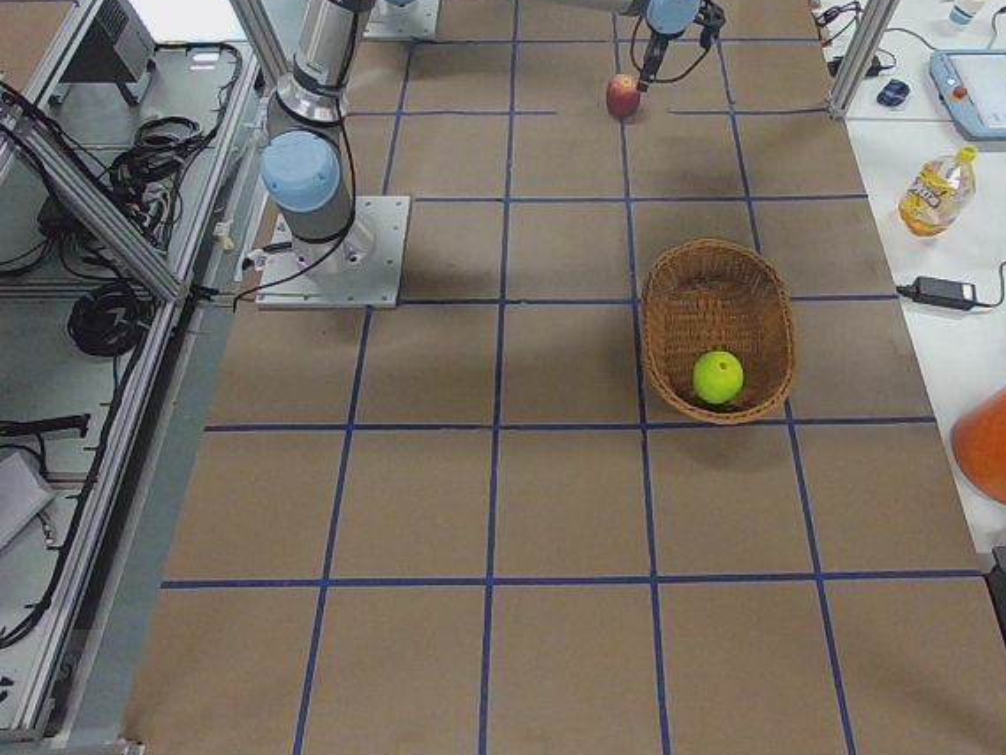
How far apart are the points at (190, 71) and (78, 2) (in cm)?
93.1
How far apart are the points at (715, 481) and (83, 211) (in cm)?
162.7
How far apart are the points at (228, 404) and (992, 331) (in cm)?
137.7
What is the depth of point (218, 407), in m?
1.079
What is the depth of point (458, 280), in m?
1.208
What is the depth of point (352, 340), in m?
1.145
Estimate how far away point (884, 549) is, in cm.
96.1
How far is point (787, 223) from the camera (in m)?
1.264
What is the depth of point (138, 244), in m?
1.800
